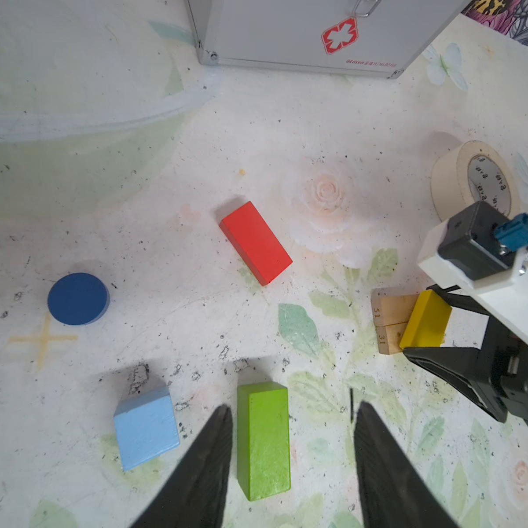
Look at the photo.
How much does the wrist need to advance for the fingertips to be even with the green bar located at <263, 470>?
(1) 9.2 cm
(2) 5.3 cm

(2)

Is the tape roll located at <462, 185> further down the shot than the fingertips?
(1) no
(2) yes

(1)

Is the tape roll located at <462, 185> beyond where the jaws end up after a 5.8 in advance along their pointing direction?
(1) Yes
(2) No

(1)

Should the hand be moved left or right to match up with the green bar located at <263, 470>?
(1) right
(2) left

(2)

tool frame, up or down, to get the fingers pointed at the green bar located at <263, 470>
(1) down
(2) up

(1)

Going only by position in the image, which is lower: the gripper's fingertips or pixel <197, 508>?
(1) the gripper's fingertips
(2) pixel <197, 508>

(2)

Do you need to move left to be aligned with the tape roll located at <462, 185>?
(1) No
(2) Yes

(1)

